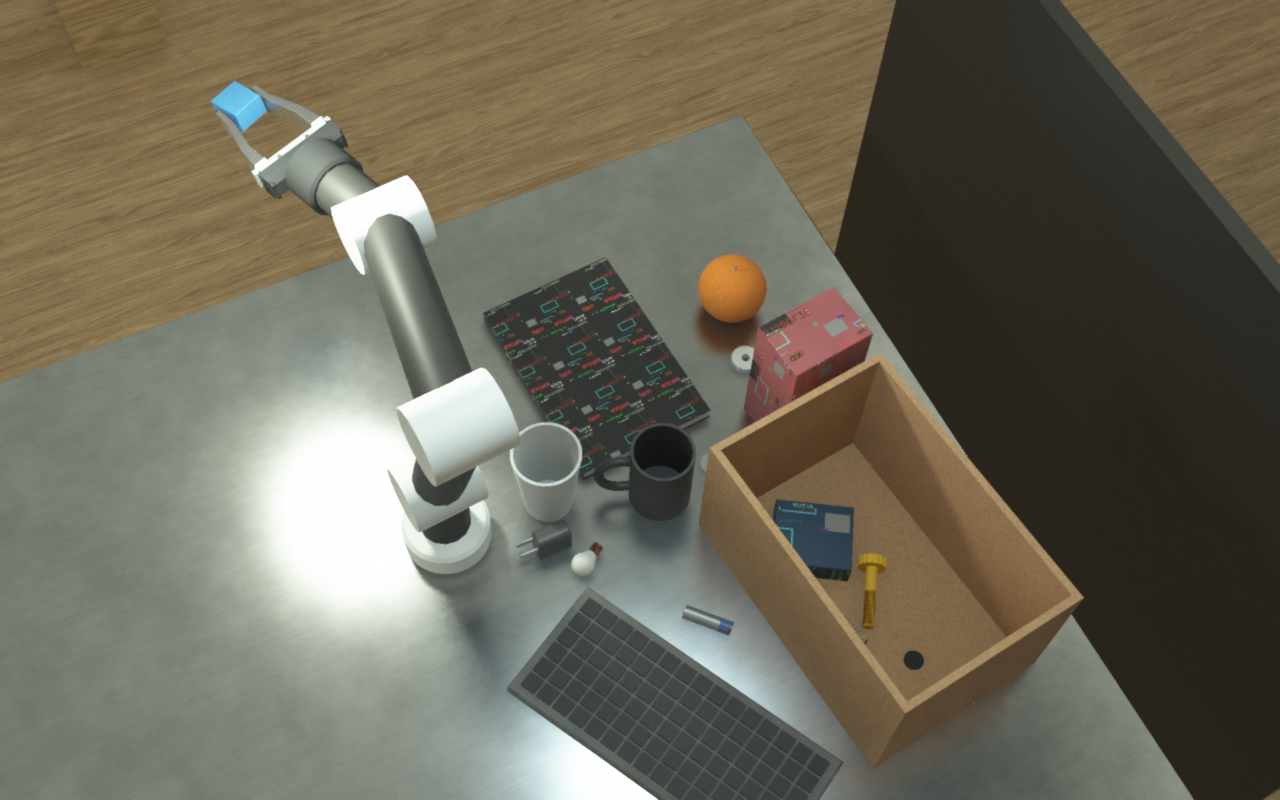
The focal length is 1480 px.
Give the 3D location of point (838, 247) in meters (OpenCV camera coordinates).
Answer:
(0.295, -0.227, 2.207)

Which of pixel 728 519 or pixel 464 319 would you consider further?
pixel 464 319

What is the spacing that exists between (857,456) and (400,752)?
0.559m

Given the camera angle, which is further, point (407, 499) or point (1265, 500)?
point (1265, 500)

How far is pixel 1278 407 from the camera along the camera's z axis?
4.599 ft

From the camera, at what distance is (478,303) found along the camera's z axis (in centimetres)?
166.0

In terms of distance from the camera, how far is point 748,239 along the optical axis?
1714mm

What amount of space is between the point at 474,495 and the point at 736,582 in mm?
288

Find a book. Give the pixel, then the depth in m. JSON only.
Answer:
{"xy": [594, 362], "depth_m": 1.607}

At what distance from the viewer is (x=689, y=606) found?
147.4 centimetres

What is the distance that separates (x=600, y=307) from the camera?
64.67 inches

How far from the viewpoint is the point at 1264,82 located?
10.126ft

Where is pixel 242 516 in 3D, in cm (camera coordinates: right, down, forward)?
(-40.7, 11.9, 152.2)

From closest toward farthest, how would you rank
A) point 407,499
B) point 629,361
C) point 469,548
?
point 407,499, point 469,548, point 629,361

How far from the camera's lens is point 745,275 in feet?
5.270

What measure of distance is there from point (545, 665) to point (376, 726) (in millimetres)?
170

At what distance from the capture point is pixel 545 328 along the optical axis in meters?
1.627

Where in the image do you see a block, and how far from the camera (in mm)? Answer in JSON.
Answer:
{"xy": [240, 105], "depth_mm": 1469}

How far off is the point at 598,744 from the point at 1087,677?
486 millimetres
